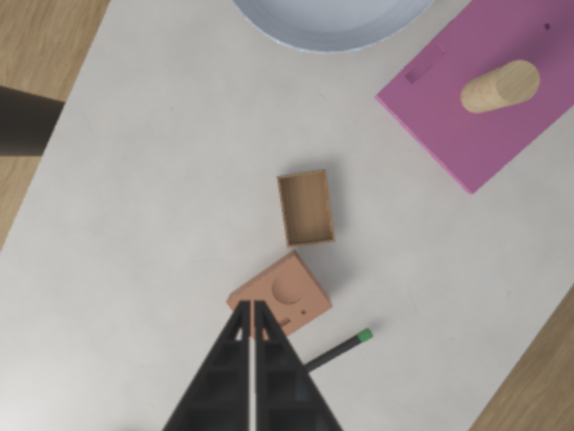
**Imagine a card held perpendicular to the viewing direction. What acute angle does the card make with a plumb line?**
approximately 82 deg

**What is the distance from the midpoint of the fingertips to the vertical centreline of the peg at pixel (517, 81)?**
approximately 0.209 m

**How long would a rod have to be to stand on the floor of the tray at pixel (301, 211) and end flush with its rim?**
approximately 0.010 m

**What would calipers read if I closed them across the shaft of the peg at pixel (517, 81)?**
approximately 0.031 m

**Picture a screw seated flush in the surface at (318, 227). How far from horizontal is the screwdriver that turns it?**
approximately 90 deg

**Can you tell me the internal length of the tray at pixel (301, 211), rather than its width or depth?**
approximately 0.067 m

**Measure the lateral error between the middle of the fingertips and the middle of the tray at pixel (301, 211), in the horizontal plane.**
approximately 0.026 m

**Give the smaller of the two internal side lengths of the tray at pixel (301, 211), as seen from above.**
approximately 0.043 m

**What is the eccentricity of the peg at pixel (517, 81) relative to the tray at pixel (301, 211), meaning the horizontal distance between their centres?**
approximately 0.187 m

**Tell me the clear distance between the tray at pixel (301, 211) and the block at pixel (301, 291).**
approximately 0.005 m

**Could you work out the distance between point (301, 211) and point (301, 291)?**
approximately 0.079 m

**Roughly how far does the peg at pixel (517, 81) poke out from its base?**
approximately 0.064 m

